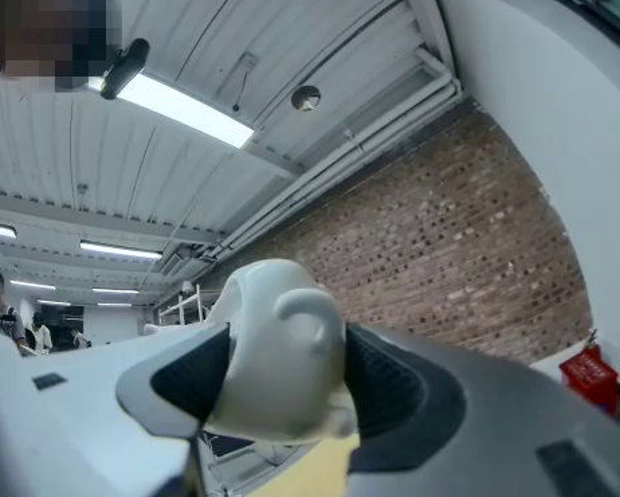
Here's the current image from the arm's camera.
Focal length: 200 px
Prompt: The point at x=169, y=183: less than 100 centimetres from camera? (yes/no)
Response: No.

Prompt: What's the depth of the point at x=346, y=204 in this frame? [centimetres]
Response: Around 207.0 centimetres.

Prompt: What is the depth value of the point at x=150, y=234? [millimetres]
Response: Around 2263 millimetres.

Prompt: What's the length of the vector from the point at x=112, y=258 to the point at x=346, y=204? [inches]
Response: Around 163.2 inches.

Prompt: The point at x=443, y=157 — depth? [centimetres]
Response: Around 150.0 centimetres.

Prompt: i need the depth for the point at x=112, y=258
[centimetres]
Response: Around 276.1 centimetres.

